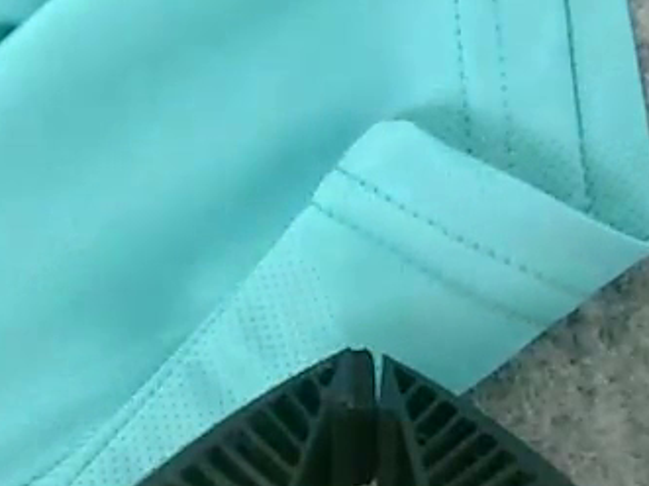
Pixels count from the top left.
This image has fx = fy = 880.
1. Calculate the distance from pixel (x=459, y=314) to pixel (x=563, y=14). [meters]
About 0.052 m, straight-line.
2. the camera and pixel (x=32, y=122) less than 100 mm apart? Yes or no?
No
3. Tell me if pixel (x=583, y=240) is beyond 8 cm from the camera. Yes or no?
Yes
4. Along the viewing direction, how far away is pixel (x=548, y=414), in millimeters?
Pixel (x=548, y=414) sits about 133 mm away.
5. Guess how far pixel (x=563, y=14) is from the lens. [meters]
The depth is 0.141 m.
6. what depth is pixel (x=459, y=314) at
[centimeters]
13.7 cm.
